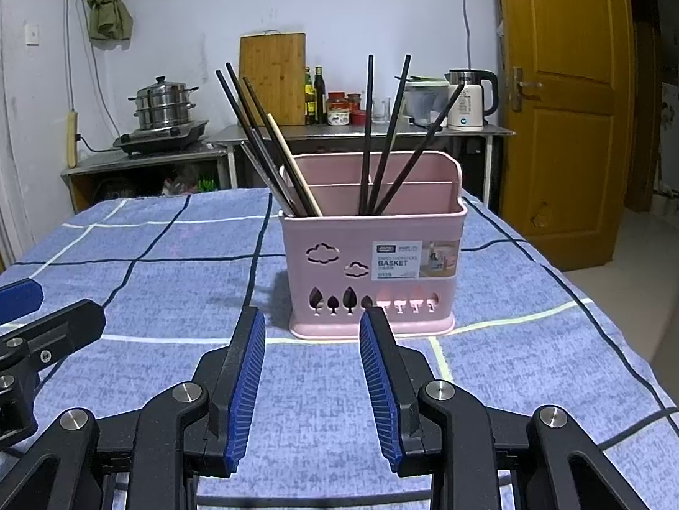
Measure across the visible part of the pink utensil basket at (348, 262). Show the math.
True size ≈ 13.6 cm
Opposite edges: (285, 248), (459, 242)
Size in the image = sqrt((459 - 285)^2 + (248 - 242)^2) = 174 px
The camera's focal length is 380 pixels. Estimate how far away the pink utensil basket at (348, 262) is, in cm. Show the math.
Depth = focal length * true size / size in the image = 380 * 13.6 / 174 = 29.7 cm
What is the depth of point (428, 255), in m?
0.286
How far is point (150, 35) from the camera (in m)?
1.617
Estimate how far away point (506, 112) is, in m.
1.378
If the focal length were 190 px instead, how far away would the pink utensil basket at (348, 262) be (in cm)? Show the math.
Depth = focal length * true size / size in the image = 190 * 13.6 / 174 = 14.9 cm
